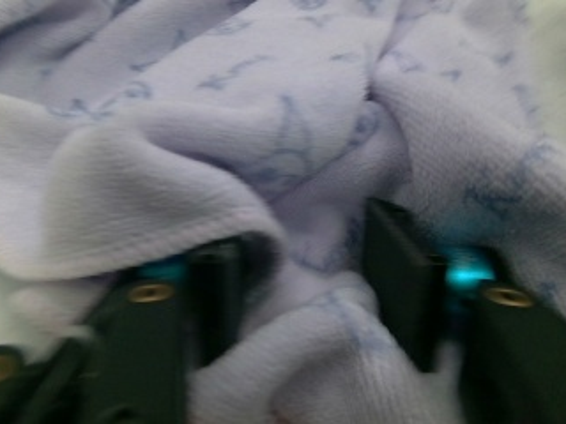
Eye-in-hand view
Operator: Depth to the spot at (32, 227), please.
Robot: 0.088 meters from the camera.
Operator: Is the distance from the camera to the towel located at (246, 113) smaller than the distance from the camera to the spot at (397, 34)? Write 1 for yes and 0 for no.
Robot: 1
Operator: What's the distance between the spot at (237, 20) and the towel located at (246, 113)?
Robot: About 0.056 meters apart.
